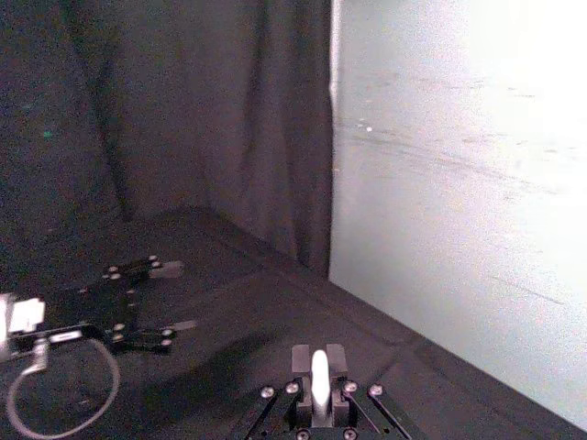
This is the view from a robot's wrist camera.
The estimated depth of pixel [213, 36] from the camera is 28.4 in.
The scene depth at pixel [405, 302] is 34.3 in.
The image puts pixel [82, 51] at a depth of 24.7 in.
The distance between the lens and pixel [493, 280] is 27.3 in.
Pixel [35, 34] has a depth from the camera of 22.9 in.
